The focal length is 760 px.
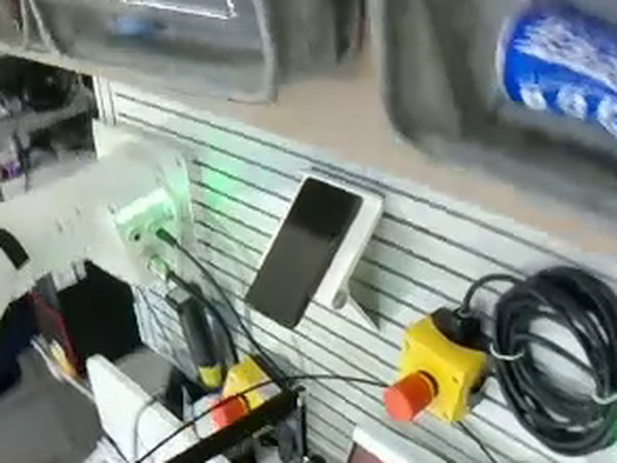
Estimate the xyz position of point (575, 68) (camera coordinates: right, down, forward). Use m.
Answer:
(0.124, -0.078, 0.335)

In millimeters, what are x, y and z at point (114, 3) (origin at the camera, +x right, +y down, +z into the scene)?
(-157, -194, 601)

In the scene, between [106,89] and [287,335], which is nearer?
[287,335]

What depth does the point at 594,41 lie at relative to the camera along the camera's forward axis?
334 millimetres

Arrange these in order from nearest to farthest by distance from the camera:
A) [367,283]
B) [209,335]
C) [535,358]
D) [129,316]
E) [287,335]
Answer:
1. [535,358]
2. [367,283]
3. [287,335]
4. [209,335]
5. [129,316]

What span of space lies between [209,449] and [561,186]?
0.488m

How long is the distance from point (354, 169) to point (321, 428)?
1.226 ft

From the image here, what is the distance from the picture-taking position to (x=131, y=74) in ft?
1.851

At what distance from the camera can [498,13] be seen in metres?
0.397

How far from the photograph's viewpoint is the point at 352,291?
0.817 metres

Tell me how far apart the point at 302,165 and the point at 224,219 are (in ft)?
0.584

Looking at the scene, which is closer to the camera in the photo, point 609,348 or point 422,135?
point 422,135

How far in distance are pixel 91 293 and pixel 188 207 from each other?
1.364 metres

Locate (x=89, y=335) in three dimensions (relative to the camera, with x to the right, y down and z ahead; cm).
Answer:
(-67.4, 31.4, 225.2)

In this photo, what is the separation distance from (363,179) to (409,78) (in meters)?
0.364

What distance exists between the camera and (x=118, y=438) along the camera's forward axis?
3.997 ft

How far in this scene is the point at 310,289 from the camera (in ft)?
2.420

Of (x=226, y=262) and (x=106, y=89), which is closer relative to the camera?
(x=226, y=262)

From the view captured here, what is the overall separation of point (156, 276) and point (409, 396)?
1.538 feet

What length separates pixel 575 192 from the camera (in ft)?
1.082

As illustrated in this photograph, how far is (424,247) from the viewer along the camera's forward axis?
716 mm

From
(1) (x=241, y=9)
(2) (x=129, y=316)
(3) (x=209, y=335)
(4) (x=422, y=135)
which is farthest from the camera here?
(2) (x=129, y=316)

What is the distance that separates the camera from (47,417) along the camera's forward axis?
3.970 meters
